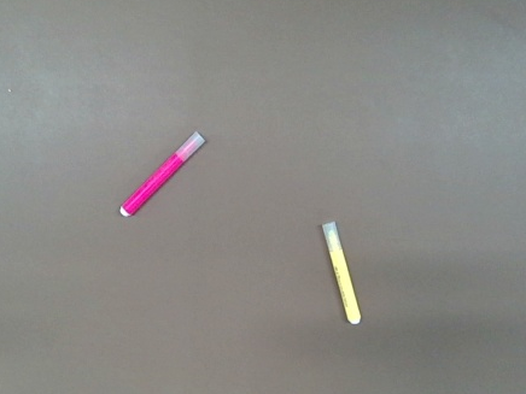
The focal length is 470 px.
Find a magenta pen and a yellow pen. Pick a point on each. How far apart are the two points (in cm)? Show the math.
Magenta pen: pixel (162, 176), depth ~ 56.0 cm
Yellow pen: pixel (340, 271), depth ~ 57.7 cm
Difference in the image plane ~ 24.7 cm
Depth difference = 57.7 - 56.0 = 1.7 cm
Straight-line distance = sqrt(difference in the image plane**2 + depth difference**2) = sqrt(24.7**2 + 1.7**2) = 24.8 cm
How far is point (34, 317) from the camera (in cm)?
60.7
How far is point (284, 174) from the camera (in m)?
0.561
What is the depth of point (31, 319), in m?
0.608
